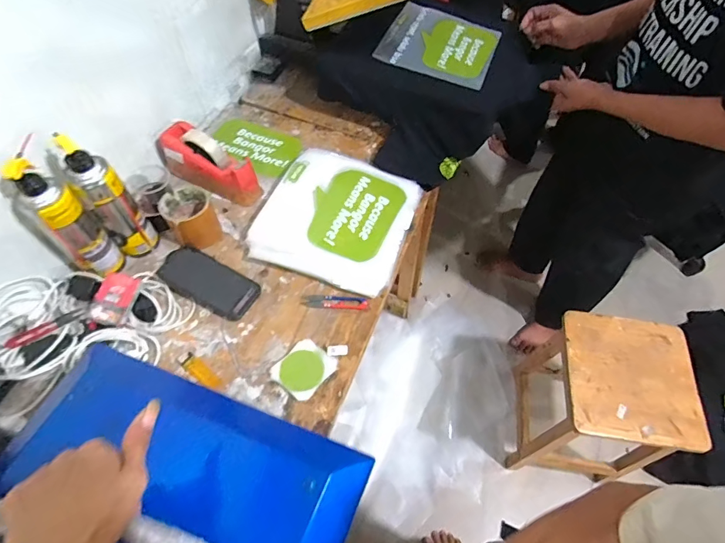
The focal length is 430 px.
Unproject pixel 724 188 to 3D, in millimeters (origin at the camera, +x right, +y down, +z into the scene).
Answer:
(923, -212, 1015)

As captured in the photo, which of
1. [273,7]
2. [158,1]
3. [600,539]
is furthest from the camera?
[273,7]

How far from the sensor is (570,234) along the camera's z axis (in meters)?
1.14

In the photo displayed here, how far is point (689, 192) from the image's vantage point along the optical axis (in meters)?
1.09

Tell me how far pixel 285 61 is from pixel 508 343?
1.10m

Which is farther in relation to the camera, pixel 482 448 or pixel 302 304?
pixel 482 448

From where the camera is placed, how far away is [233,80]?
3.431ft

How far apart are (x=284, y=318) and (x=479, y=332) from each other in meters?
0.94

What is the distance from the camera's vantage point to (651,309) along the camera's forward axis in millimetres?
1549

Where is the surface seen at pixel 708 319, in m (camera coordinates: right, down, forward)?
(1.319, 0.186, 1.525)

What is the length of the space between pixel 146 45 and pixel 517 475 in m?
1.39

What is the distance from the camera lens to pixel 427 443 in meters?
1.30

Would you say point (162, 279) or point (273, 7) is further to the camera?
point (273, 7)

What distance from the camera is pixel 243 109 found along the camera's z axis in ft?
3.45

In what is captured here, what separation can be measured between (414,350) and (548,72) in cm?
89.6

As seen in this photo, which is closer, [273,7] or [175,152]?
[175,152]

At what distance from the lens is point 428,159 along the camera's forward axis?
38.28 inches

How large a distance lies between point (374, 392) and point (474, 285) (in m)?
0.58

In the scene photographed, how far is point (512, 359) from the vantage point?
1394mm

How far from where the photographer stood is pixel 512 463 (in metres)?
1.26

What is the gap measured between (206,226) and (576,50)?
0.87 meters

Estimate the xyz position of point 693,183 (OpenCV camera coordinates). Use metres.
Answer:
(0.880, -0.233, 1.067)

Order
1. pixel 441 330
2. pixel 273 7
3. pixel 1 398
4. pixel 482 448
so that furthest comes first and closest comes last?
pixel 441 330, pixel 482 448, pixel 273 7, pixel 1 398
